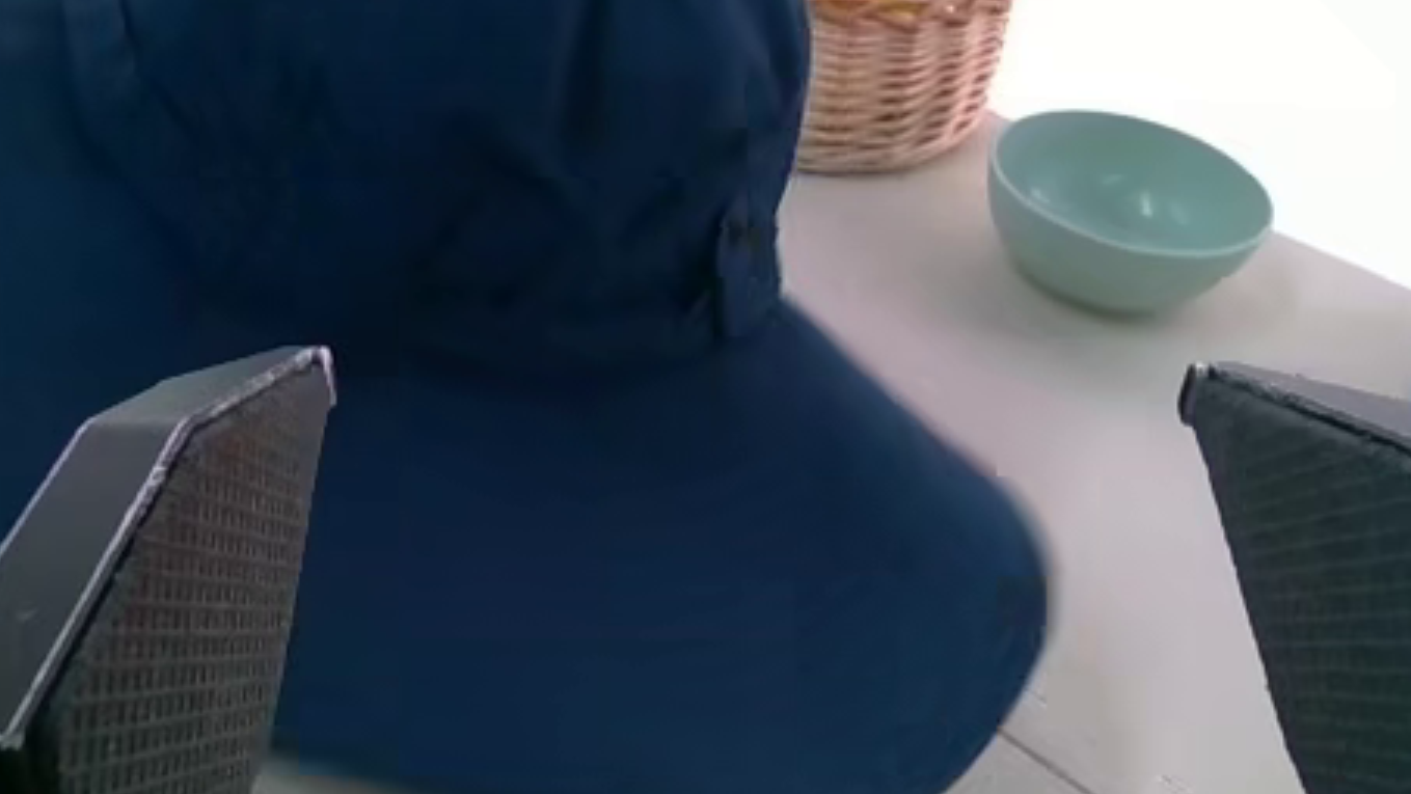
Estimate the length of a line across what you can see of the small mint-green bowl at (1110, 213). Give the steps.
True span ≈ 12.6 cm
Edges: (992, 213), (1272, 213)
Apparent span = 1272 − 992 = 280 px
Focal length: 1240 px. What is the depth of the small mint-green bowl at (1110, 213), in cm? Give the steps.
Depth = focal length × true span ÷ apparent span = 1240 × 12.6 ÷ 280 = 55.8 cm
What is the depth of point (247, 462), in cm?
8.5
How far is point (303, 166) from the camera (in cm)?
25.0
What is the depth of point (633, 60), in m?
0.258
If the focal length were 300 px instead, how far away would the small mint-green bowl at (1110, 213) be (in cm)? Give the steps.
Depth = focal length × true span ÷ apparent span = 300 × 12.6 ÷ 280 = 13.5 cm
